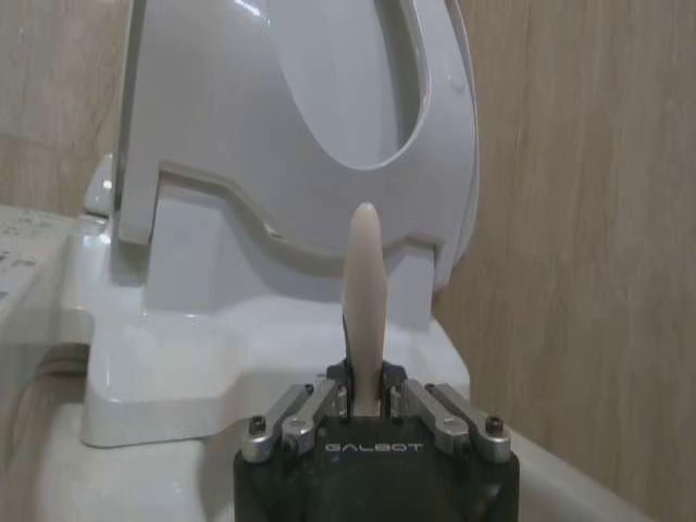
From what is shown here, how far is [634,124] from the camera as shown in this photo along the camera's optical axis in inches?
22.17

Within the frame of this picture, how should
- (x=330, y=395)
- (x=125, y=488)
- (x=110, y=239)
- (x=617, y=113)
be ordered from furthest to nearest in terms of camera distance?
(x=617, y=113)
(x=110, y=239)
(x=125, y=488)
(x=330, y=395)

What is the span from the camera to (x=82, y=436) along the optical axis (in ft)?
0.762

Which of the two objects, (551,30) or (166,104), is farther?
(551,30)

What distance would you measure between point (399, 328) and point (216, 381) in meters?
0.223

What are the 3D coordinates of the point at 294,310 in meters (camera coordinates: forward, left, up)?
(0.374, 0.059, -0.034)

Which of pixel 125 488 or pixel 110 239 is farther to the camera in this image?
pixel 110 239

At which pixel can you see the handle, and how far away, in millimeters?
(364, 310), 166 millimeters

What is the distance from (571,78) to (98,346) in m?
0.781

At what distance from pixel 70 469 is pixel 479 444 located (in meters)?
0.240

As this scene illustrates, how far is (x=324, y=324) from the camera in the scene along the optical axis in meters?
0.375

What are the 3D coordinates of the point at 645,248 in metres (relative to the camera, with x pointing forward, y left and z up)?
(0.533, -0.452, 0.022)

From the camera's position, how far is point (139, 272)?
30.5 cm

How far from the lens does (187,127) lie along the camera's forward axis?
289mm

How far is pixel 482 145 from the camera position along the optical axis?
0.797 meters

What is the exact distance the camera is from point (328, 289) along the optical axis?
403 mm

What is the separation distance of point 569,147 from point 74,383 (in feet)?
2.490

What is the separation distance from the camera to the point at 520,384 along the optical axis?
66.4cm
